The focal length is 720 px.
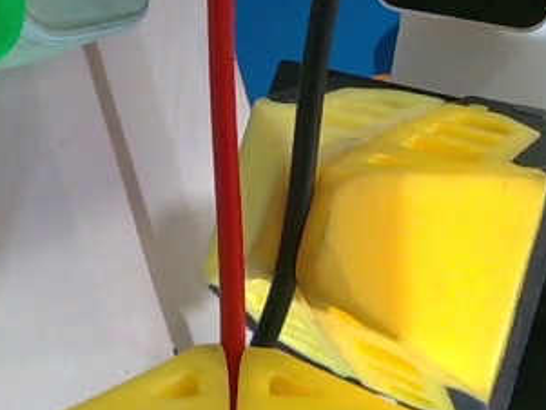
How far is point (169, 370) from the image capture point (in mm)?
86

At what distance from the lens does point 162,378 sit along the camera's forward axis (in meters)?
0.084

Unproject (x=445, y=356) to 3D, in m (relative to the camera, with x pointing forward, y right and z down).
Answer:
(0.096, 0.022, 0.019)

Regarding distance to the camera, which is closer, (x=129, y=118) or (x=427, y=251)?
(x=427, y=251)

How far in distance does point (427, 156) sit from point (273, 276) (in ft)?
0.095

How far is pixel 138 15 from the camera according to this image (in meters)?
0.614

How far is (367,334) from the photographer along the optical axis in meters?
0.094

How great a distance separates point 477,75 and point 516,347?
86 mm

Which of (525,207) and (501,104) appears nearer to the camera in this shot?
(525,207)

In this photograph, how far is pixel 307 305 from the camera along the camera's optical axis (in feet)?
0.310

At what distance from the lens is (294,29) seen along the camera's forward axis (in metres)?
0.713

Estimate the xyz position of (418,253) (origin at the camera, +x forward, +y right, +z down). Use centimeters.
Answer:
(9.5, 1.9, 0.6)

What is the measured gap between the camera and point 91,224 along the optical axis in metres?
0.640

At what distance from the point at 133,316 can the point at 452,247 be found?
60.8 centimetres

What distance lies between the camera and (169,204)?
789 millimetres

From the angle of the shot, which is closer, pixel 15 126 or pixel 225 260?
pixel 225 260

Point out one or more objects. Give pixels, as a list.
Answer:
- red wire (224, 51)

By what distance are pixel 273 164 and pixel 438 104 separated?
5.0 cm
